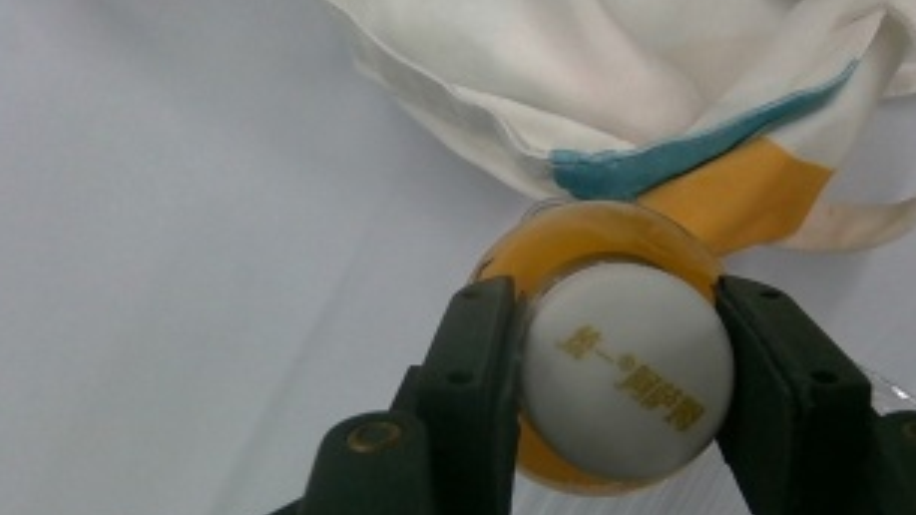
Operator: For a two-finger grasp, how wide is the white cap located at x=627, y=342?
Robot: Somewhere near 2.9 centimeters.
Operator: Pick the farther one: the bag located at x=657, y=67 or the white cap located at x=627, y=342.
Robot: I think the bag.
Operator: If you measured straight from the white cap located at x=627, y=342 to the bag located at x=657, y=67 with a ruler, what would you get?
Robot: 13.9 centimeters or so.
